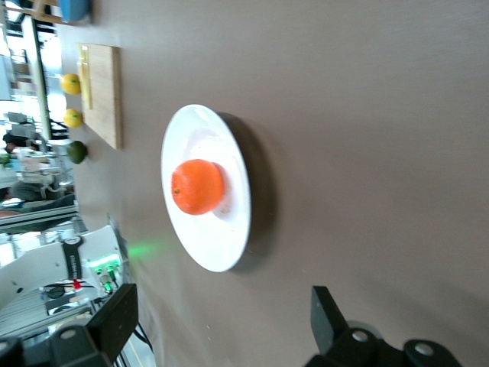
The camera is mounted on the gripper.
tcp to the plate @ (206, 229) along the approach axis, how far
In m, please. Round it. 0.28m.
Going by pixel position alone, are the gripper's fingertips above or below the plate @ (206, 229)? Below.
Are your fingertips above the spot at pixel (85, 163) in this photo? No.
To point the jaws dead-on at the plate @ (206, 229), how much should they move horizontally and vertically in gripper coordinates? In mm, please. 46mm left; 39mm down.
